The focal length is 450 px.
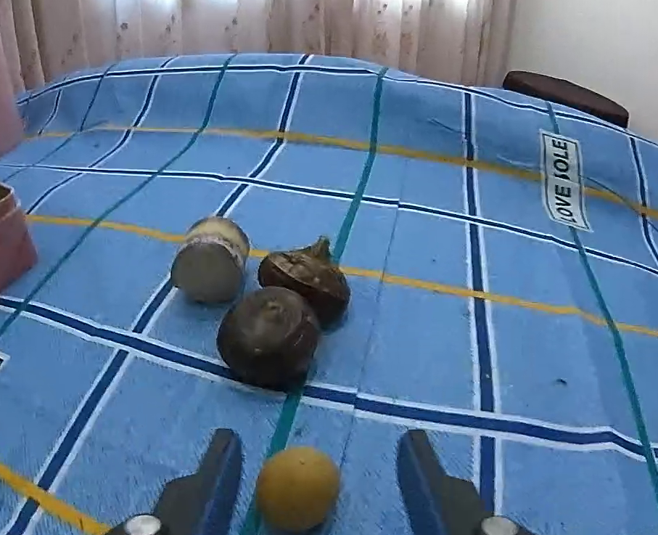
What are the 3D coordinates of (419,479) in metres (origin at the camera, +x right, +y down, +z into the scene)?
(0.020, 0.046, 0.088)

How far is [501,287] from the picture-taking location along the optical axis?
0.222m

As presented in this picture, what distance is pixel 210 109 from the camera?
39.2cm

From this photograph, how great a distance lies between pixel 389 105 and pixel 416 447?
0.316 meters

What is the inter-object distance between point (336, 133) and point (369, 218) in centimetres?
12.2

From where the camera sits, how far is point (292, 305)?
6.75 inches

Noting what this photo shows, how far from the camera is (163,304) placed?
203 millimetres

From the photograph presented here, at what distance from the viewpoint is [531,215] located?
0.292 metres

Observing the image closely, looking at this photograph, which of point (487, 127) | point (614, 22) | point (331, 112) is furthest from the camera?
point (614, 22)

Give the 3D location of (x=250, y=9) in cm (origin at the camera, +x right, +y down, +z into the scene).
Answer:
(-22.7, -79.4, 117.8)

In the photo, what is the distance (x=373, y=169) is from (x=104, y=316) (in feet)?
0.710

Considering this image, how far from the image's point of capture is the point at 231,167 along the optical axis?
329 millimetres

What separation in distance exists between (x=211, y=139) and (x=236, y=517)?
0.321 metres

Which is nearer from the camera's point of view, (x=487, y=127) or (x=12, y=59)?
(x=487, y=127)

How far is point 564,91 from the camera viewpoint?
1721 mm

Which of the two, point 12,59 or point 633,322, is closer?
point 633,322

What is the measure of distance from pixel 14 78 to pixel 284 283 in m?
1.029

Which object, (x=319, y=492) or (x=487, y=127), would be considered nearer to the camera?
(x=319, y=492)

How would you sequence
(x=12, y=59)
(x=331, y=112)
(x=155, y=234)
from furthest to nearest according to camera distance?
1. (x=12, y=59)
2. (x=331, y=112)
3. (x=155, y=234)

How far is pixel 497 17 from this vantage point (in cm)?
194.9

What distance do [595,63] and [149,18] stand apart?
2086 mm

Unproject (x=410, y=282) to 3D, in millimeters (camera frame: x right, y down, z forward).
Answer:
(41, 7, 222)

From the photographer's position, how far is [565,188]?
316 mm
